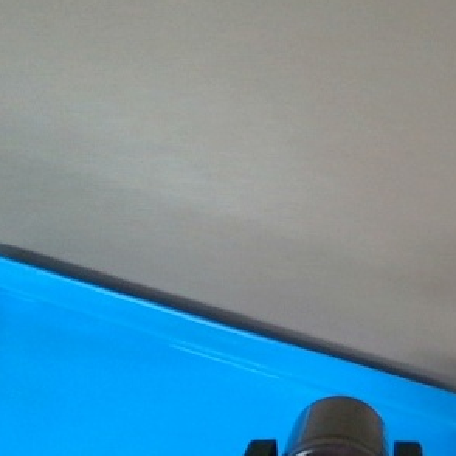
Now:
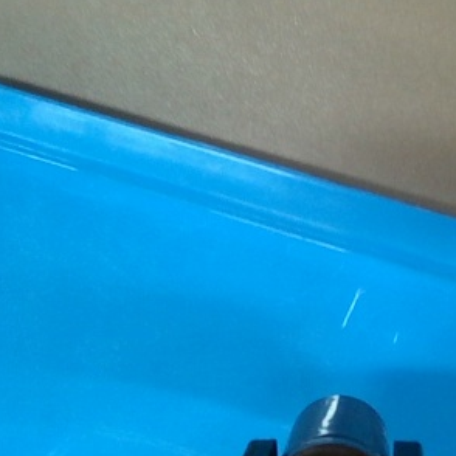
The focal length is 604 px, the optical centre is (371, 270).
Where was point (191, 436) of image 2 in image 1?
out of view
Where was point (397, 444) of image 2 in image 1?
on the gripper
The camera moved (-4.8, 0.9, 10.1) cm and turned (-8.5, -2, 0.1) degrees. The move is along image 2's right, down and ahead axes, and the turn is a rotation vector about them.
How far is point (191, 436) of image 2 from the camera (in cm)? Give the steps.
Same point in image 1: out of view, so can't triangulate
Estimated depth ≈ 23.0 cm
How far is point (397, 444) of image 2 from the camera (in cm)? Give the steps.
Same point in image 1: it moves with the camera, so can't triangulate
Estimated depth ≈ 16.0 cm
